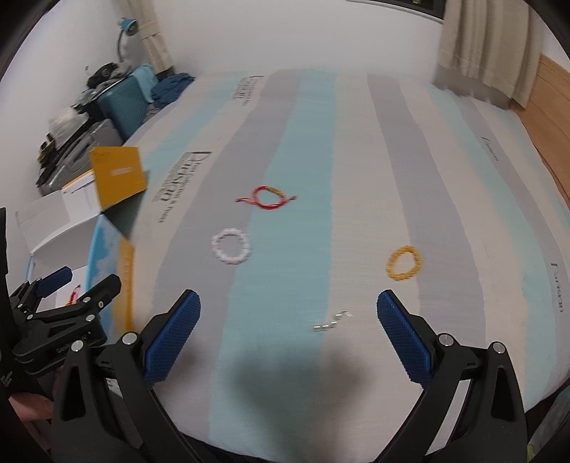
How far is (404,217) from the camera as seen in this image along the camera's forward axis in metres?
0.38

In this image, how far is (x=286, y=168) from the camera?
0.48 metres

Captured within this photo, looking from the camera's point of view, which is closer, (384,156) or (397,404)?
(397,404)

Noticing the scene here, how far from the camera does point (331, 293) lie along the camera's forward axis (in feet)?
1.01

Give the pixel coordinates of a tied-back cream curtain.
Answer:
(156, 36)

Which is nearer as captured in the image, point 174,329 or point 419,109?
point 174,329

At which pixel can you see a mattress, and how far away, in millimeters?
[356, 177], 452 millimeters

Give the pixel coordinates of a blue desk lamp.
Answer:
[125,25]

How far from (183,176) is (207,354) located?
1.376 feet

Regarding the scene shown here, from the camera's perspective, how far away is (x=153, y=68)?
0.73m

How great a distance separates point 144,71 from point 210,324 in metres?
1.22

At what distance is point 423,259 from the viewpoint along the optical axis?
1.066 ft

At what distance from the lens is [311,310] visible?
0.970 ft

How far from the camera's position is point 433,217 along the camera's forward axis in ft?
1.23

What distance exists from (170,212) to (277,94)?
2.040 feet

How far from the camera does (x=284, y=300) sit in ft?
1.01

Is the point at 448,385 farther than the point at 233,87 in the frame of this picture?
No

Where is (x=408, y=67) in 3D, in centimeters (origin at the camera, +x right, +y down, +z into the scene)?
(57.0, -81.0, 73.2)

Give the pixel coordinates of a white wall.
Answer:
(285,32)

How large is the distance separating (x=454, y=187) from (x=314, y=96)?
58.2cm

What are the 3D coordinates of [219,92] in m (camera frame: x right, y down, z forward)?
(-0.324, -0.624, 0.793)
